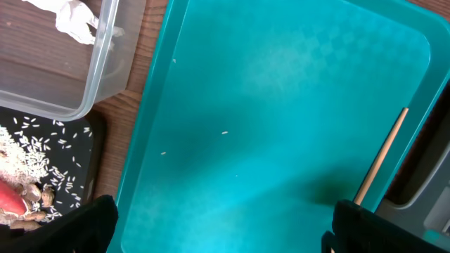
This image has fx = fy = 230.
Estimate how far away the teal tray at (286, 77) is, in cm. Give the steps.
True size ~ 31.8 cm
Edge pixels: (136, 126), (420, 126)
Size in the image = 420 - 136 = 284 px
Distance = focal length * true size / size in the image = 230 * 31.8 / 284 = 25.8 cm
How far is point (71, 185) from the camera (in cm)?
27.1
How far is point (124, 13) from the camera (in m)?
0.189
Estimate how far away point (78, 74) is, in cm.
24.5
